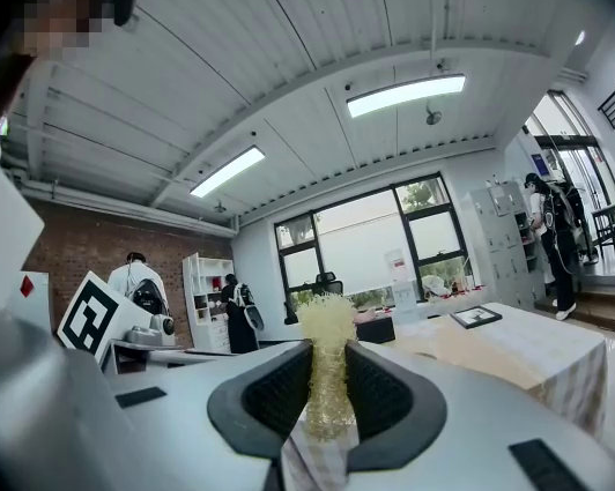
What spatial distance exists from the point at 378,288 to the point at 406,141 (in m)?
2.626

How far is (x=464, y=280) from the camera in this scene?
2.229 metres

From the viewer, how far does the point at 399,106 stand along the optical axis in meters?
1.746

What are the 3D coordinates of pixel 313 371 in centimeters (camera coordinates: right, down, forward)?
(0.2, 7.6, 9.1)

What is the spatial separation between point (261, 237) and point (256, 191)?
41.04 inches

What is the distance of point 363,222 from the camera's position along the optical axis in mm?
3308

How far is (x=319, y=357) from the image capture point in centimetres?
9.3

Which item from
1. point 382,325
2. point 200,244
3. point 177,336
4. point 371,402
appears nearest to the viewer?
point 371,402

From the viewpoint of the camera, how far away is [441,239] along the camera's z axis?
2582 millimetres

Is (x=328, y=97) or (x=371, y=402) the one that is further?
(x=328, y=97)

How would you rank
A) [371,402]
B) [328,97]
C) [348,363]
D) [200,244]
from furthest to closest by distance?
[200,244], [328,97], [348,363], [371,402]

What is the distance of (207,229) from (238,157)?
6.992 feet

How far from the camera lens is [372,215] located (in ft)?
10.661

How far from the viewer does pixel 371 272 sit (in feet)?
10.127

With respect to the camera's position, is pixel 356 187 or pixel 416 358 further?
pixel 356 187

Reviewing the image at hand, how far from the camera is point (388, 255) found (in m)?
2.462

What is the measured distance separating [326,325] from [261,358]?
0.044 metres

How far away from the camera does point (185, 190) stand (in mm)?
2621

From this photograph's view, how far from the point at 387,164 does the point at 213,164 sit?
2860 millimetres

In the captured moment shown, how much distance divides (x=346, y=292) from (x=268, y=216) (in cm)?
234.8

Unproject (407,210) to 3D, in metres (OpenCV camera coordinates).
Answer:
(1.860, -0.679, 2.938)

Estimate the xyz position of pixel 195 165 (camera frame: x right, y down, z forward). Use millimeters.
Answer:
(-1465, -1044, 2028)
